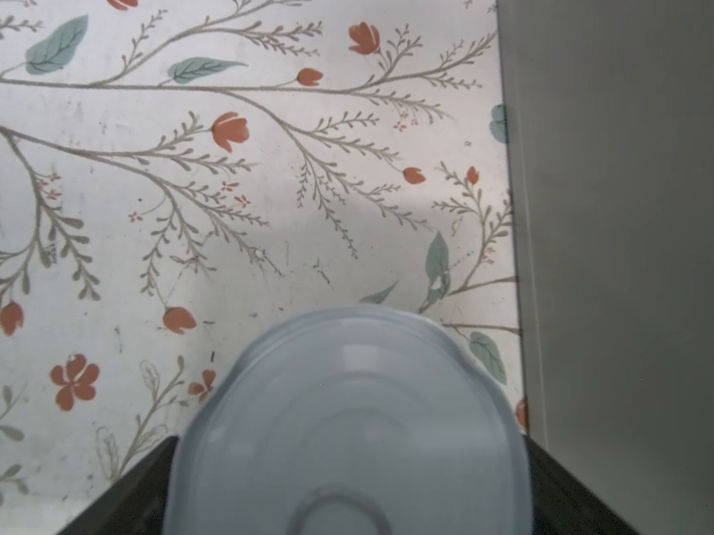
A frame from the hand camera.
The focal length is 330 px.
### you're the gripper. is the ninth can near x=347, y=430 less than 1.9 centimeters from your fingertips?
no

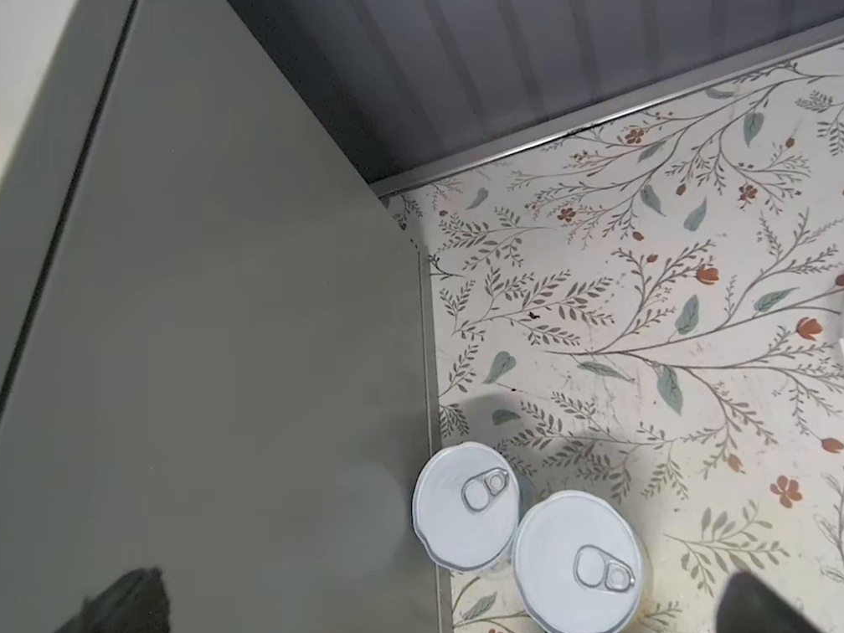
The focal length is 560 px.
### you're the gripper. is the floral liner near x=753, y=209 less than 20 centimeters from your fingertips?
no

